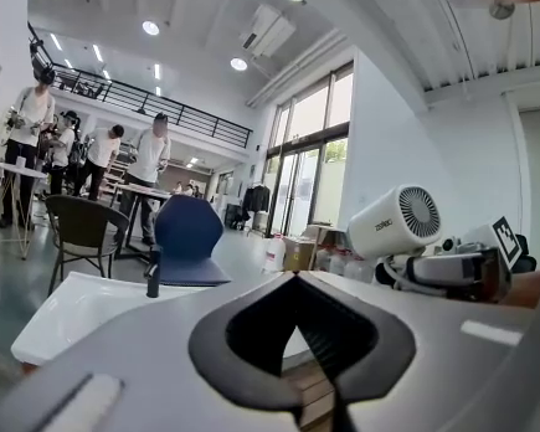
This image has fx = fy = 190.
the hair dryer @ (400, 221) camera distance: 14.7cm
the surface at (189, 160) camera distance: 706.1cm
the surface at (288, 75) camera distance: 421.5cm
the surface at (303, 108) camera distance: 449.8cm
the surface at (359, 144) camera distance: 259.4cm
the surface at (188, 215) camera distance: 123.6cm
